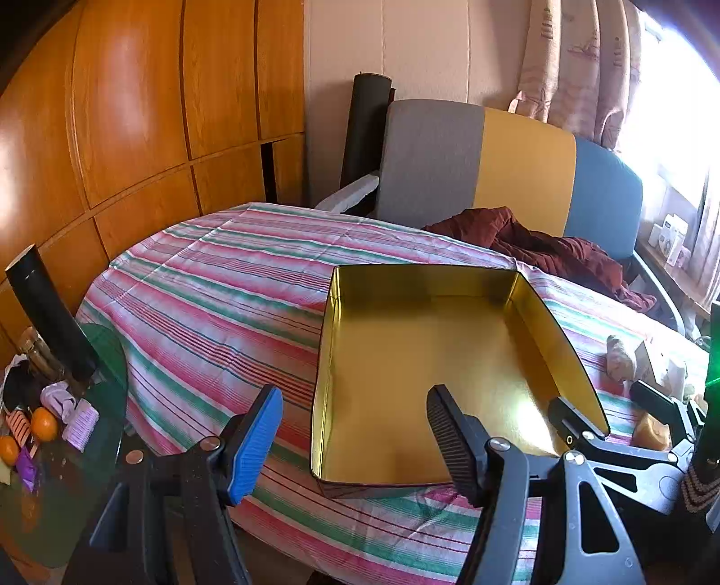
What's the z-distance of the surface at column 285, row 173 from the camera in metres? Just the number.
1.183

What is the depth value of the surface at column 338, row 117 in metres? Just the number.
1.147

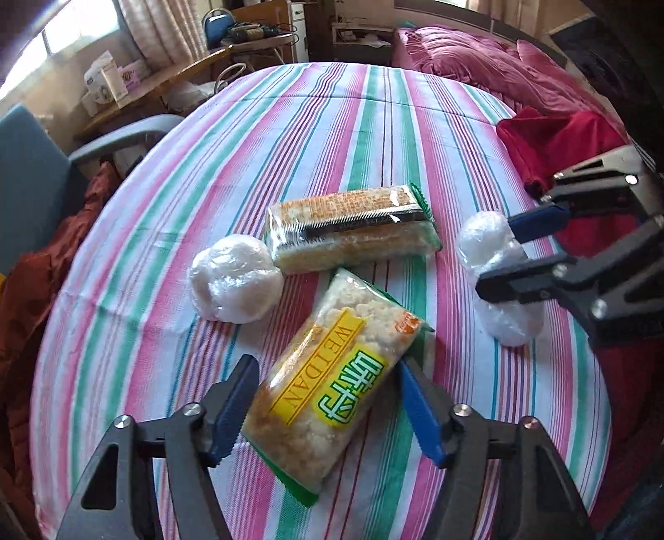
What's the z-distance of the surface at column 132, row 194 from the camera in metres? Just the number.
0.210

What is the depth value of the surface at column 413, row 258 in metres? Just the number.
0.154

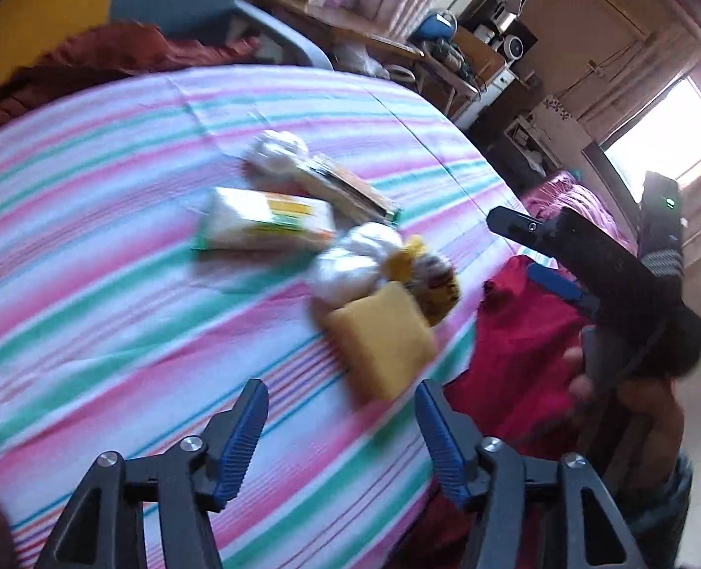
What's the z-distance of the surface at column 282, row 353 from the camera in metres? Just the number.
0.188

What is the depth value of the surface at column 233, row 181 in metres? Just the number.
0.239

